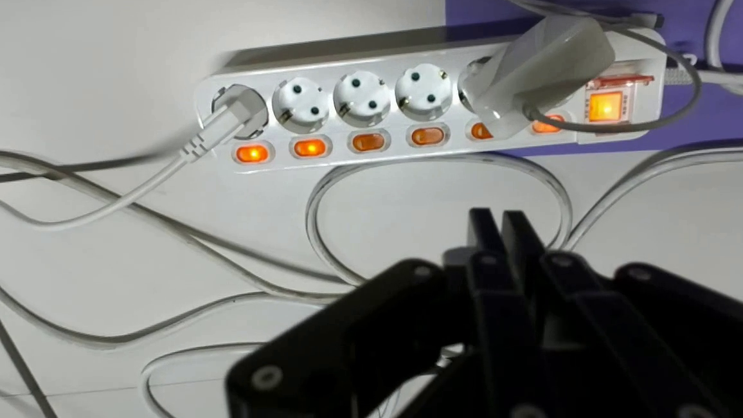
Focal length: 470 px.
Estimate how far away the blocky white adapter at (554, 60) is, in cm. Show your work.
Real size ≈ 7.3 cm
Opposite edges: (472, 111), (603, 30)
Size in pixels = √((603 − 472)² + (111 − 30)²) = 154 px
Distance from the camera = focal length × real size / size in pixels = 470 × 7.3 / 154 = 22.3 cm
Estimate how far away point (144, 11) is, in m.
0.33
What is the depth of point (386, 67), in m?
0.31
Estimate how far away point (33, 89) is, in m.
0.35
